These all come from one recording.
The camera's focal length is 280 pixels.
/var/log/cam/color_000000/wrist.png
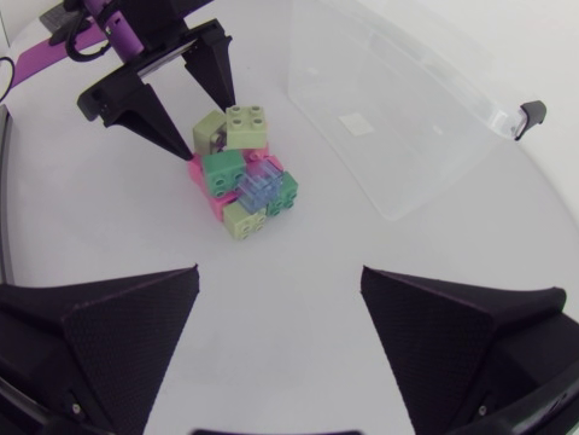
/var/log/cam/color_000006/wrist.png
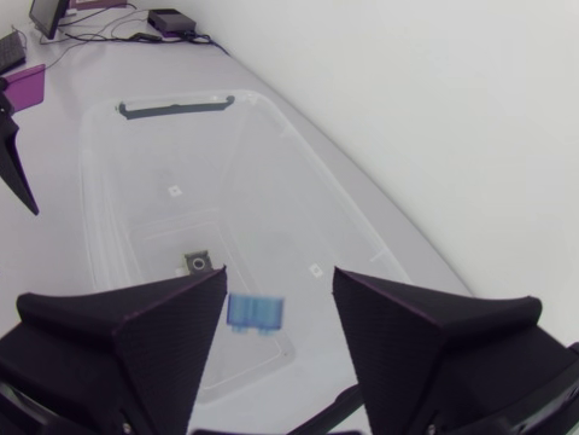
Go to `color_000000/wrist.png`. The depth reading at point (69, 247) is twenty centimetres.
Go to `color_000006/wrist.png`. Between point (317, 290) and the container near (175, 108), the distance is twenty-eight centimetres.
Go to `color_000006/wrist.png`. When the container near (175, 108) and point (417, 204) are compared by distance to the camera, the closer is the container near (175, 108).
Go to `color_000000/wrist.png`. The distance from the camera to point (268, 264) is twenty-four centimetres.
